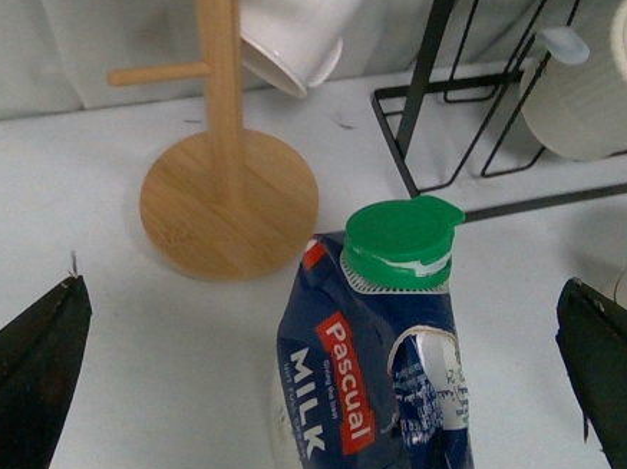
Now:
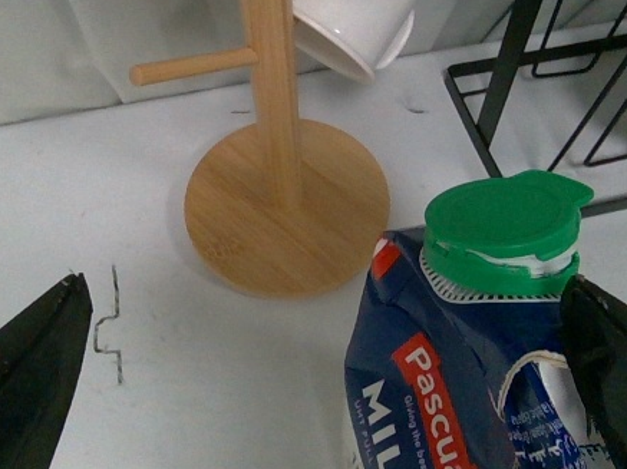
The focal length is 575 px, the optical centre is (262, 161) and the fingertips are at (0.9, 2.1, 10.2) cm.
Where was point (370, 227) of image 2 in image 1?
[302, 222]
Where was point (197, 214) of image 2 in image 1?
[151, 208]
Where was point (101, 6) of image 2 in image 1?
[75, 21]
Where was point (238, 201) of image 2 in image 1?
[188, 197]
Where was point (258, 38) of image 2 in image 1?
[211, 55]
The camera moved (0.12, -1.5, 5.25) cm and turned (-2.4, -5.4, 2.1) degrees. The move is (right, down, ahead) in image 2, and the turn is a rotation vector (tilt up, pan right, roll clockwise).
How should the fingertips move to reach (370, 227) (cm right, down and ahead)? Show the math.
In image 1: (302, 222)
Lens distortion: small
Corrected for the turn = (302, 222) rotated by (2.4, 5.4, -2.1) degrees = (359, 196)
Disparity in y = 196 - 227 = -31 px
Pixels from centre = 196 - 161 = 35 px
Depth = (focal length * move down - pixels from centre * move ahead) / disparity = (575 * (-1.5) - 35 * 5.25) / (-31) = (-862.5 - 183.75) / (-31) = -1046.25 / (-31) = 33.8 cm
Right of the camera = (x - centre x) * depth / focal length = (370 - 262) * 33.8 / 575 = 6.3 cm
Down from the camera = (y - centre y) * depth / focal length = (227 - 161) * 33.8 / 575 = 3.9 cm
From the fingertips = (right, down, depth) - fingertips = (6.3, 3.9, 33.8) - (0.9, 2.1, 10.2) = (5.4, 1.8, 23.6) cm
Would closing now pinch that exact spot? no
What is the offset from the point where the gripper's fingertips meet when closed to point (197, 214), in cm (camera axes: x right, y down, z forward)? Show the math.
In image 1: (151, 208)
Lens distortion: small
Corrected for the turn = (151, 208) rotated by (2.4, 5.4, -2.1) degrees = (208, 186)
Disparity in y = 186 - 214 = -28 px
Pixels from centre = 186 - 161 = 25 px
Depth = (focal length * move down - pixels from centre * move ahead) / disparity = (575 * (-1.5) - 25 * 5.25) / (-28) = (-862.5 - 131.25) / (-28) = -993.75 / (-28) = 35.5 cm
Right of the camera = (x - centre x) * depth / focal length = (197 - 262) * 35.5 / 575 = -4.0 cm
Down from the camera = (y - centre y) * depth / focal length = (214 - 161) * 35.5 / 575 = 3.3 cm
From the fingertips = (right, down, depth) - fingertips = (-4.0, 3.3, 35.5) - (0.9, 2.1, 10.2) = (-4.9, 1.2, 25.3) cm
Would closing now pinch that exact spot? no
